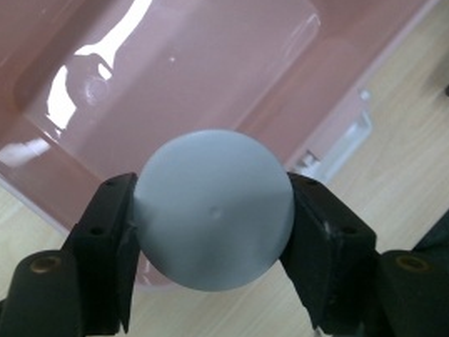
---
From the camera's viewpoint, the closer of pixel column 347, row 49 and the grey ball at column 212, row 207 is the grey ball at column 212, row 207.
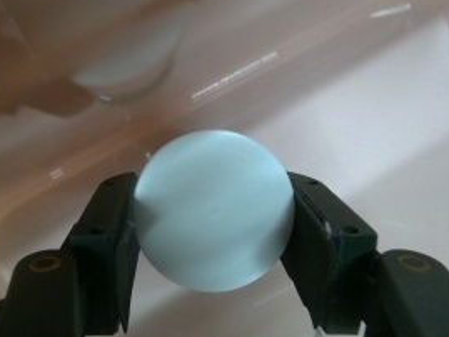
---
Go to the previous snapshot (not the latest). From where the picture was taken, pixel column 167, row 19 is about twenty-six centimetres away.
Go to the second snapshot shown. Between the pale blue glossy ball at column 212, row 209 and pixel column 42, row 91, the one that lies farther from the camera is pixel column 42, row 91.
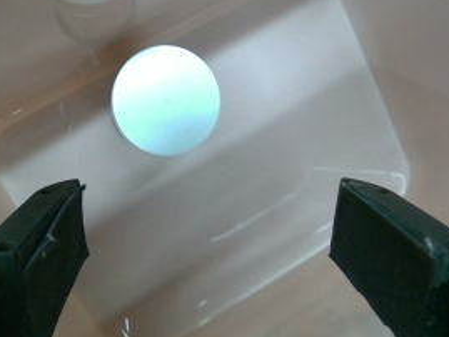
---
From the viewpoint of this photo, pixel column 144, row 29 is eighteen centimetres away.
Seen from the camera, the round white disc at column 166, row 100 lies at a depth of thirteen centimetres.
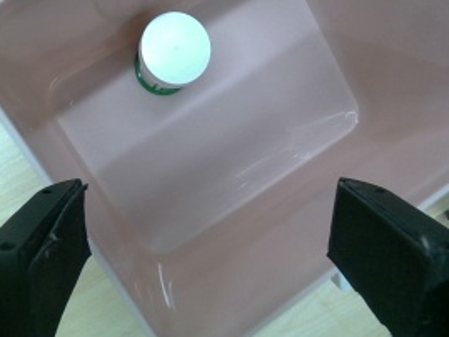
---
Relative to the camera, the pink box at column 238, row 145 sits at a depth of twenty-eight centimetres.
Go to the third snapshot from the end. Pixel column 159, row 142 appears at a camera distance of fourteen centimetres.
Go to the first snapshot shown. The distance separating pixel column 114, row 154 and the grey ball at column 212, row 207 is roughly nineteen centimetres.
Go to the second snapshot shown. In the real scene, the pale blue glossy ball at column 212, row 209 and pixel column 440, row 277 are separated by five centimetres, point to point.
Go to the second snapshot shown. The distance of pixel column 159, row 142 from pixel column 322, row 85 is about seven centimetres.
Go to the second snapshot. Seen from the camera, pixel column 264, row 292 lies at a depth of fifteen centimetres.
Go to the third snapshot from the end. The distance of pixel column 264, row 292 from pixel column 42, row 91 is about twelve centimetres.
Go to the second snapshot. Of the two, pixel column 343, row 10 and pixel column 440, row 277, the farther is pixel column 343, row 10.
